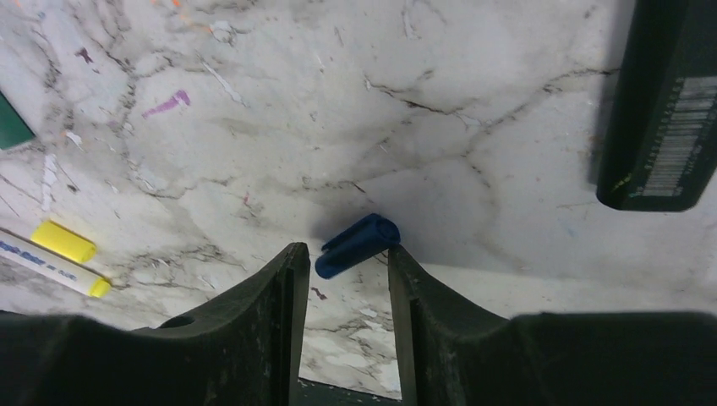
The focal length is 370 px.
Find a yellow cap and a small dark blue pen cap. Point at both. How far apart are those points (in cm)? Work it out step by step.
Yellow cap: at (63, 241), depth ≈ 20.9 cm
Small dark blue pen cap: at (357, 245), depth ≈ 14.1 cm
Difference in the image plane ≈ 17.0 cm
Depth difference = 20.9 - 14.1 = 6.8 cm
Straight-line distance = √(difference in the image plane² + depth difference²) = √(17.0² + 6.8²) = 18.3 cm
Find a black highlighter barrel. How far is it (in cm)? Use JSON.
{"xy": [668, 101], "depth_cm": 8.1}
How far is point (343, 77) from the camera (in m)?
0.112
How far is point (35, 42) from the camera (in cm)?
13.7
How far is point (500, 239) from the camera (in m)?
0.133
